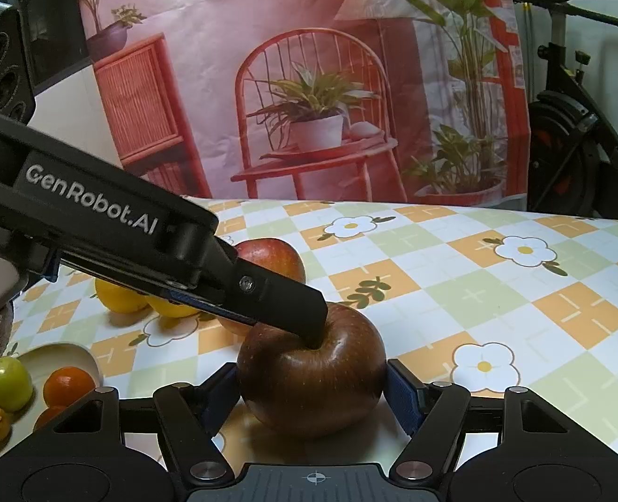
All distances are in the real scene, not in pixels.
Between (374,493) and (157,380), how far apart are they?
8.02 inches

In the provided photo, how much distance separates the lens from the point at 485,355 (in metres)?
0.17

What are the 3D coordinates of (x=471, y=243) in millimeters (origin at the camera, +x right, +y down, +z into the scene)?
(142, -9, 285)

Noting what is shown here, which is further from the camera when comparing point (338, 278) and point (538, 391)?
point (338, 278)

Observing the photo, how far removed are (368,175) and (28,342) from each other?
0.88 metres

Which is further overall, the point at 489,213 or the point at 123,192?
the point at 489,213

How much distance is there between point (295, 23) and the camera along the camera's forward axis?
0.75 m

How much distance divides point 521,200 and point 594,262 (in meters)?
1.02

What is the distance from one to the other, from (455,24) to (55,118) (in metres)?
1.34

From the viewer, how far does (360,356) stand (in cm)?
12.2

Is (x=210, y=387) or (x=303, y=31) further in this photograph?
(x=303, y=31)

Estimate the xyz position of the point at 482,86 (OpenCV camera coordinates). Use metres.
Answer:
(0.520, -0.515, 0.885)

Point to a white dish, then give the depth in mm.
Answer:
(70,357), 217 mm

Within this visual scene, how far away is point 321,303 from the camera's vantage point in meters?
0.12

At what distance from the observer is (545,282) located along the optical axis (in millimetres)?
211

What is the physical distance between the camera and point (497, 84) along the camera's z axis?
883mm

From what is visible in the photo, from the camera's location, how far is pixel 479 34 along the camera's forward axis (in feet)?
2.67

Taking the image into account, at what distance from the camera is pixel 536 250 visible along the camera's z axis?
0.25 metres
